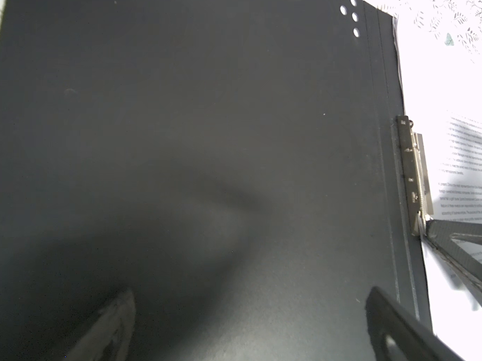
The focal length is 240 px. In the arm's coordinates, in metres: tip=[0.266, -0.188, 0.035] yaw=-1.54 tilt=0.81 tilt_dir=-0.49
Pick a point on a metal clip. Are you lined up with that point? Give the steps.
Metal clip: pixel (411, 171)
Spot straight below the gripper: (224, 288)
Gap right in the image ≈ 0.169 m
Gap up in the image ≈ 0.069 m
Image right, in the arm's axes = (cos(yaw), sin(yaw)) = (cos(-1.54), sin(-1.54)) = (0.031, -1.000)
Image up, in the arm's axes = (-sin(yaw), cos(yaw)) = (1.000, 0.031)
Move = gap right · image right + gap up · image up = 0.169 · (0.031, -1.000) + 0.069 · (1.000, 0.031) = (0.074, -0.167) m
New position = tip + move = (0.266, -0.188) + (0.074, -0.167) = (0.340, -0.355) m
Distance to move = √(0.074² + (-0.167)²) = 0.183 m
Lined up (within 0.02 m)? 0.183 ≥ 0.02, so no
